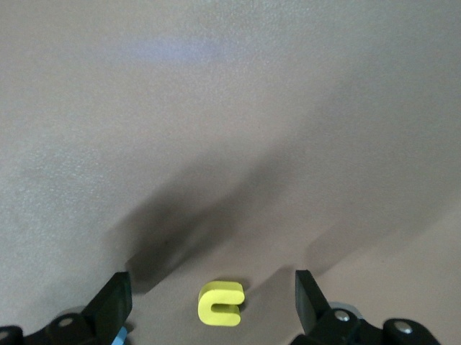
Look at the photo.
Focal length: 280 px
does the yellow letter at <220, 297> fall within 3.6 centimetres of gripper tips Yep.
